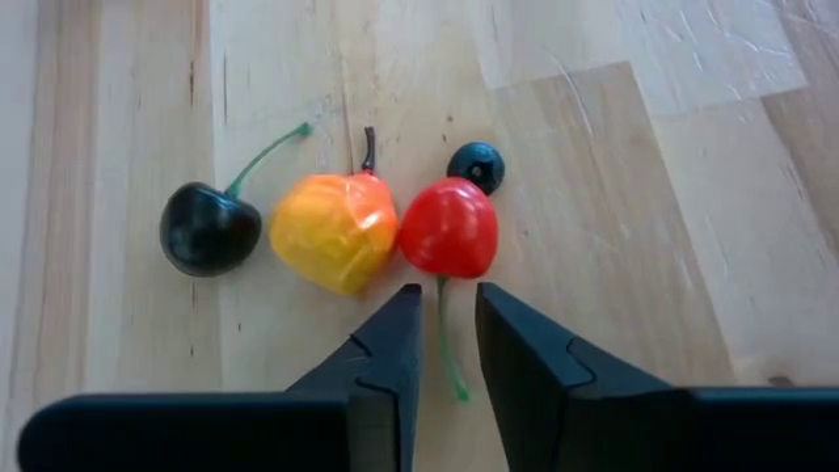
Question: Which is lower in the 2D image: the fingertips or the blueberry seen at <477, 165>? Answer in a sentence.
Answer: In the 2D image, the fingertips appear lower than the blueberry seen at <477, 165>.

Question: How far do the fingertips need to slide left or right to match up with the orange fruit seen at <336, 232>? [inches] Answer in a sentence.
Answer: The arm's lateral step to align the jaws with the orange fruit seen at <336, 232> is 1.1 in to the left.

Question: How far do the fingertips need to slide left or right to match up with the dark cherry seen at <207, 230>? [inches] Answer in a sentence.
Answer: The arm's lateral step to align the jaws with the dark cherry seen at <207, 230> is 2.6 in to the left.

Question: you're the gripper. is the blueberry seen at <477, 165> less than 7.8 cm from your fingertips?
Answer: Yep

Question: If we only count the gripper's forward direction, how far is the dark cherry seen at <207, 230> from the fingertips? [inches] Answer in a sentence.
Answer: The fingertips would draw even with the dark cherry seen at <207, 230> after a forward move of 0.4 in.

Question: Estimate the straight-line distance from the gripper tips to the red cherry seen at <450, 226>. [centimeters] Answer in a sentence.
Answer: The red cherry seen at <450, 226> lies roughly 2.3 cm from the fingertips.

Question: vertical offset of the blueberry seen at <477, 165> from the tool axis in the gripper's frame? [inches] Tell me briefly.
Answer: Move the gripper 1.3 in up.

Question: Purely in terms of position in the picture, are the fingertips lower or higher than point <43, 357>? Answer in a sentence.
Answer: In the picture, the fingertips appear higher than point <43, 357>.

